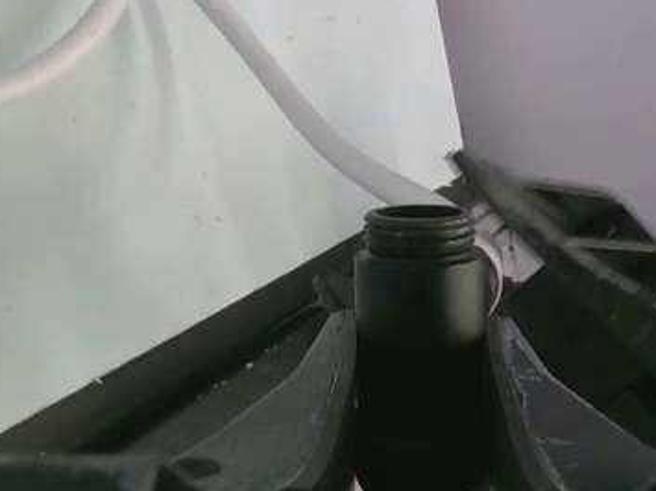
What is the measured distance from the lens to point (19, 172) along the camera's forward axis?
374mm

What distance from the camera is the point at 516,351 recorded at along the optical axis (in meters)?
0.120

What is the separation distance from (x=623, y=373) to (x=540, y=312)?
0.036 m

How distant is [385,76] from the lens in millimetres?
668

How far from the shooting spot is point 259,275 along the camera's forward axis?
1.676ft

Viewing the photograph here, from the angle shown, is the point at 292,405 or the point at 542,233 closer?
the point at 292,405

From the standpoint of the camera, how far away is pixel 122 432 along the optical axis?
1.357 ft

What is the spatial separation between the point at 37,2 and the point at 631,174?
612 mm

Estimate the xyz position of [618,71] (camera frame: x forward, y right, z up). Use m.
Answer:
(0.739, 0.312, 0.189)

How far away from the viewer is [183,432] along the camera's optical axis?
0.444 metres

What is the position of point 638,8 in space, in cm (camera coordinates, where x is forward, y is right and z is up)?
(71.1, 32.3, 24.9)

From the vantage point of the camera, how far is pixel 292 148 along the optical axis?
21.64 inches

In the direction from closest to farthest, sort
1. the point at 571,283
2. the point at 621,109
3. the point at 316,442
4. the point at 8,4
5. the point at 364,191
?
the point at 316,442, the point at 571,283, the point at 8,4, the point at 364,191, the point at 621,109

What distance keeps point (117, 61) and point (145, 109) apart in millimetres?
30

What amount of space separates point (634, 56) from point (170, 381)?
1.887ft

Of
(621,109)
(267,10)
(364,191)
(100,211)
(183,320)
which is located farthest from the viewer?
(621,109)

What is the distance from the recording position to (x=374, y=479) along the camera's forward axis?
5.02 inches

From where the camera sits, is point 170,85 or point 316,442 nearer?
point 316,442

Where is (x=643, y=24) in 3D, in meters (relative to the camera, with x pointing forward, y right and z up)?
(0.712, 0.330, 0.232)

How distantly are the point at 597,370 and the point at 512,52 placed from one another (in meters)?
0.645

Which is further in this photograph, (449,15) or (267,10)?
(449,15)

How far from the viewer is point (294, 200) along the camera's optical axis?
548mm

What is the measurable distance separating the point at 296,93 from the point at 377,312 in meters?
0.447
